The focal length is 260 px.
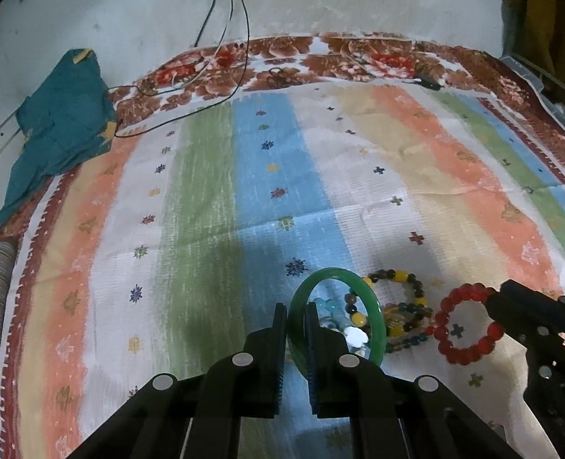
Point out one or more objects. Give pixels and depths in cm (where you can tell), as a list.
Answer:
- green bangle (376,308)
- striped cloth (374,162): 35.5 cm

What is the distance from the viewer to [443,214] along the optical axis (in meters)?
0.284

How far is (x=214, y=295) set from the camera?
254 mm

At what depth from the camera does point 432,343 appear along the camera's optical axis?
196 millimetres

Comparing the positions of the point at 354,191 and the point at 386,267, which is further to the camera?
the point at 354,191

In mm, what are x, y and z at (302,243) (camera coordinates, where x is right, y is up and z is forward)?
(23, -15, 283)

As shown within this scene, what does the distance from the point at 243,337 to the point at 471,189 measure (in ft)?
1.222

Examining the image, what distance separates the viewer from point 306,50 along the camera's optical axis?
66.4 centimetres

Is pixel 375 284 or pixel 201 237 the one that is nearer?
pixel 375 284

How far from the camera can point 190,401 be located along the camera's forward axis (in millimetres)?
62

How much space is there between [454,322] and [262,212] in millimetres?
254

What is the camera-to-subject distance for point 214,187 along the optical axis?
14.03 inches

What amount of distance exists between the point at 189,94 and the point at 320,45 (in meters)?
0.430

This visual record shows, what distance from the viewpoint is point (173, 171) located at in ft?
1.291

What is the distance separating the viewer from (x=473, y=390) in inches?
6.12

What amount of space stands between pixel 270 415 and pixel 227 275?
0.215m

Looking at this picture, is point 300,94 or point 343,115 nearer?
point 343,115

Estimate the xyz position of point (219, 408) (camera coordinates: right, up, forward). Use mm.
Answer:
(-17, -46, 54)
